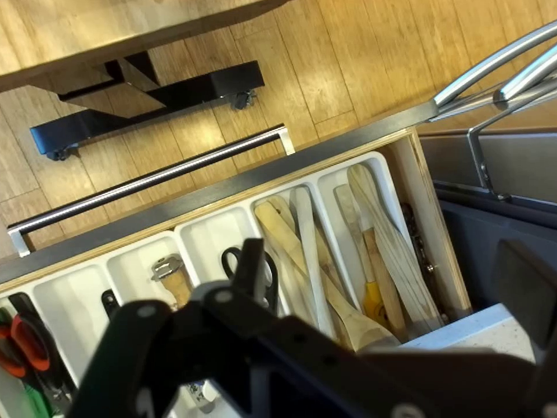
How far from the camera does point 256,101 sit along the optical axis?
1.294 metres

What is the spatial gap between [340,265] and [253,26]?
940 millimetres

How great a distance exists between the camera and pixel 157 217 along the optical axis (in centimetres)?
46.7

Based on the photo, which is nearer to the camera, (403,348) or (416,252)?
(403,348)

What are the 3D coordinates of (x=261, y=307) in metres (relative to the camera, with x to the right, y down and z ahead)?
(-0.004, 0.026, 0.112)

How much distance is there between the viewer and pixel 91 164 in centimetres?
127.9

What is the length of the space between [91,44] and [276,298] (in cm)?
35.7

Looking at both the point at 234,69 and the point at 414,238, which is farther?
the point at 234,69

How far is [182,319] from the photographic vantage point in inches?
4.54

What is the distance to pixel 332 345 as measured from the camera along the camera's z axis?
0.089 metres

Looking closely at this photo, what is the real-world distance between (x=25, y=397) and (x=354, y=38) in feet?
3.927

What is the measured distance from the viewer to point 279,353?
0.087 metres

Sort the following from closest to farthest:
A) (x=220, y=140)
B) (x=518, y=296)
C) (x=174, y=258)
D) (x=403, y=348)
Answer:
(x=518, y=296)
(x=403, y=348)
(x=174, y=258)
(x=220, y=140)

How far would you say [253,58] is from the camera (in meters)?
1.274

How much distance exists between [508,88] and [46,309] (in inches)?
25.54

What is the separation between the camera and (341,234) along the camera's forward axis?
579 mm

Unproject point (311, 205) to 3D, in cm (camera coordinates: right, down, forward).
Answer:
(4.5, -0.4, 56.6)

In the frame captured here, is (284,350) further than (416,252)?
No

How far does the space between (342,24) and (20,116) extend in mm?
971

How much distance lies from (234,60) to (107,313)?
910mm

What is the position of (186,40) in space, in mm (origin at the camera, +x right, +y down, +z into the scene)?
(-265, -486, 1248)

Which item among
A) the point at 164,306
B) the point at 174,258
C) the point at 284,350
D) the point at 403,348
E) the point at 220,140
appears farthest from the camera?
the point at 220,140

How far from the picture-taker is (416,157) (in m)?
0.510
